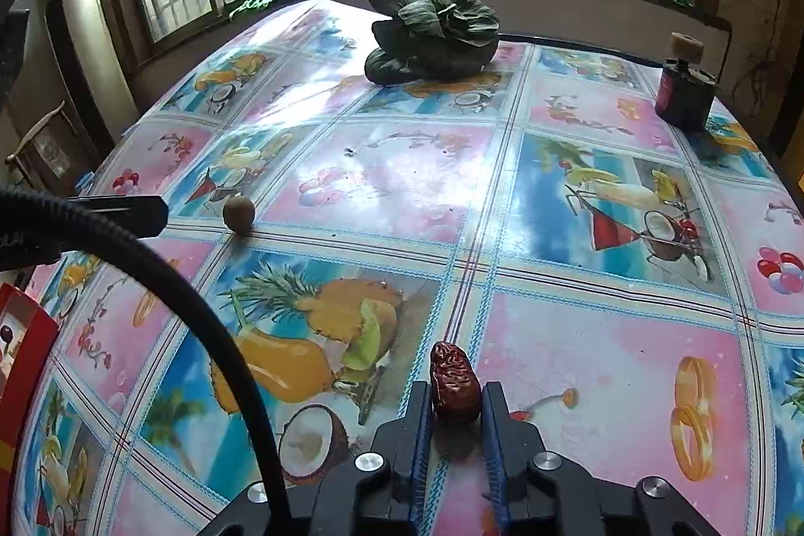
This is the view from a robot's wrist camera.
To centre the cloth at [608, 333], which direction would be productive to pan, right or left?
right
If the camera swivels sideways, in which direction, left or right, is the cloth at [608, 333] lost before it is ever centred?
left
